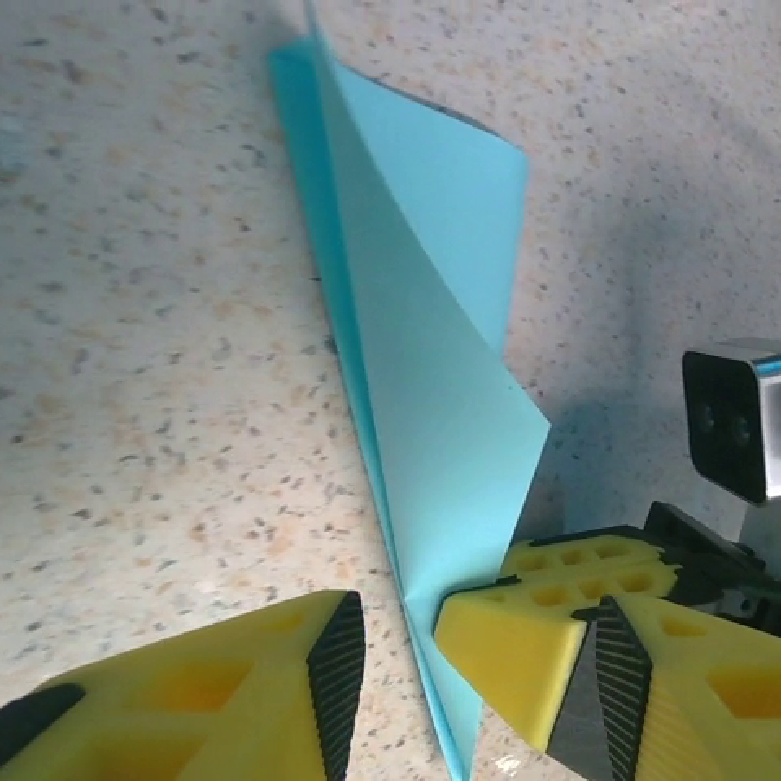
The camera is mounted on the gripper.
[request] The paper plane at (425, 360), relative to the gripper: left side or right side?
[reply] left
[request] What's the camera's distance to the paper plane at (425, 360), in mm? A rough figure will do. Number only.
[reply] 156
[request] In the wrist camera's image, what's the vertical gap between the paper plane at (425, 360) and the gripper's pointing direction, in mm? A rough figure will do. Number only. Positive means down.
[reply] -8
